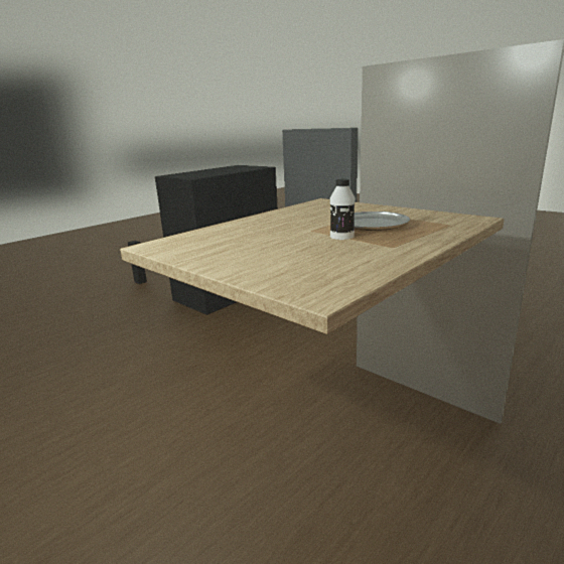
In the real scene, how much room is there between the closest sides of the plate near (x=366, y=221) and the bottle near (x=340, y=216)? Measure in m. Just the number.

0.015

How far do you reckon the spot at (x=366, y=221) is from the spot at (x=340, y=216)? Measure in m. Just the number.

0.191

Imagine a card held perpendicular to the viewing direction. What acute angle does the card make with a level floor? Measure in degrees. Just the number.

69

